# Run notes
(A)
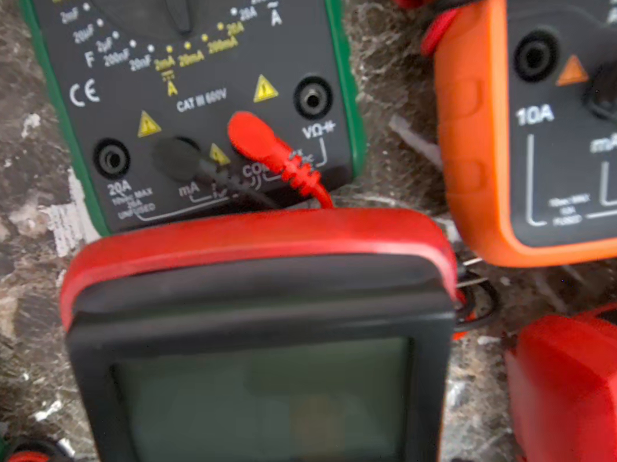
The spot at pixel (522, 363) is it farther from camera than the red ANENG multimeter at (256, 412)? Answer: yes
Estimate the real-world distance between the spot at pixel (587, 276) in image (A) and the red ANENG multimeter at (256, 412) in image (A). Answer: roughly 12.7cm
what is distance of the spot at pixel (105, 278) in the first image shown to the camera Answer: roughly 7.5cm
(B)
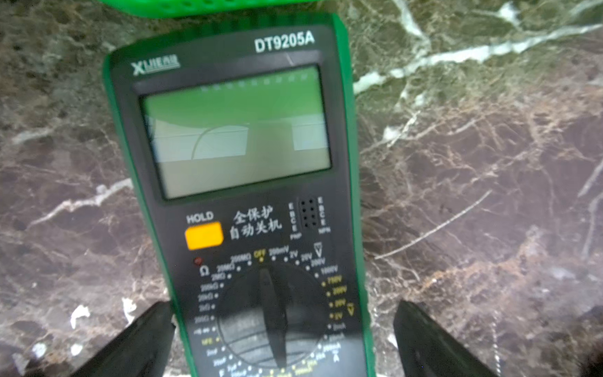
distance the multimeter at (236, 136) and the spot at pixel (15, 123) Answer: roughly 10.2cm
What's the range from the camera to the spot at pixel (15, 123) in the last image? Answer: roughly 9.1cm
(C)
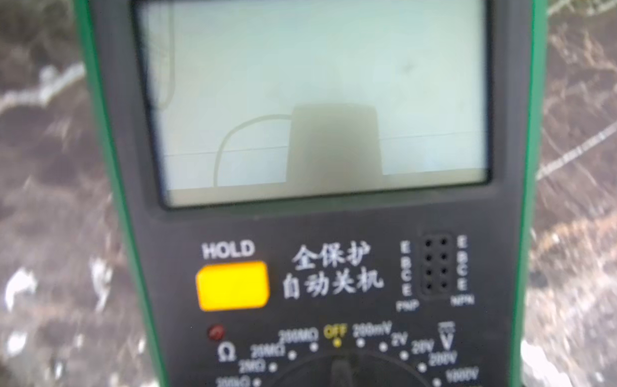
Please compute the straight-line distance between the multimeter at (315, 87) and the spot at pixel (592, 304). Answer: roughly 14.0cm
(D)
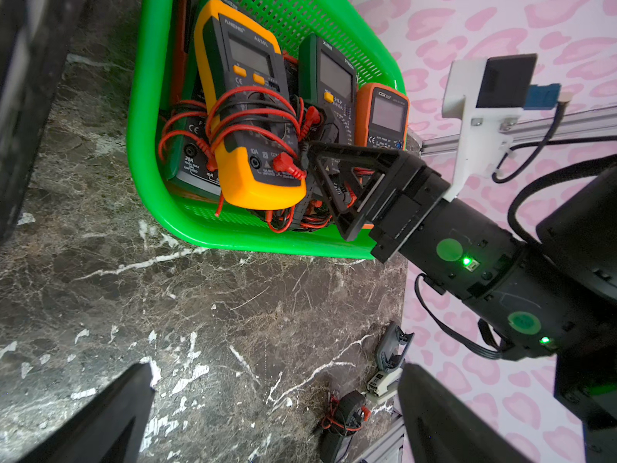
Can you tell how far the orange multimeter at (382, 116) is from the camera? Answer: roughly 35.1cm
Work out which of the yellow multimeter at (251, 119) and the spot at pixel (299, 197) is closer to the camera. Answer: the yellow multimeter at (251, 119)
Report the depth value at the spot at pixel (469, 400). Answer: roughly 71.4cm
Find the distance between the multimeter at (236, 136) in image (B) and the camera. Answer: roughly 8.0cm
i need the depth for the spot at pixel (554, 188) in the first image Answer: roughly 10.0cm
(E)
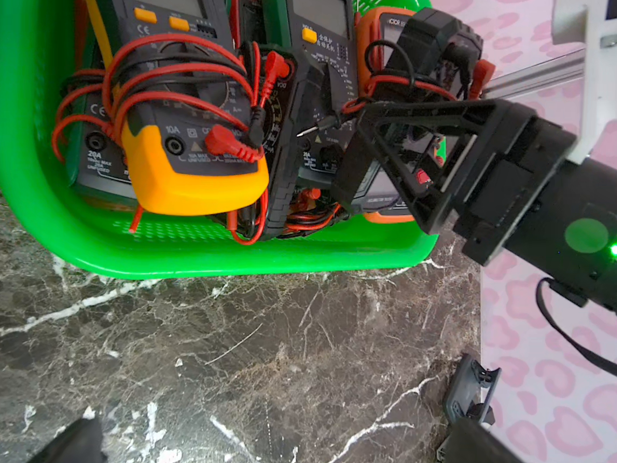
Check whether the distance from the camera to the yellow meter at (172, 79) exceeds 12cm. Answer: yes
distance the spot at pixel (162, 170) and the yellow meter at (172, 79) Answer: roughly 3.9cm
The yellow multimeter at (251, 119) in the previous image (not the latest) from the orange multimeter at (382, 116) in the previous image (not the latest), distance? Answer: roughly 23.9cm
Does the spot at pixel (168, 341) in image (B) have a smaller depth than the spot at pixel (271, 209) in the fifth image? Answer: yes
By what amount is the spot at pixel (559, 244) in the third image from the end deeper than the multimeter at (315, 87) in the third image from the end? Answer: roughly 5.6cm
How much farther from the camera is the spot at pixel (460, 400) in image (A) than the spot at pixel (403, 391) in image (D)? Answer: 4.8cm
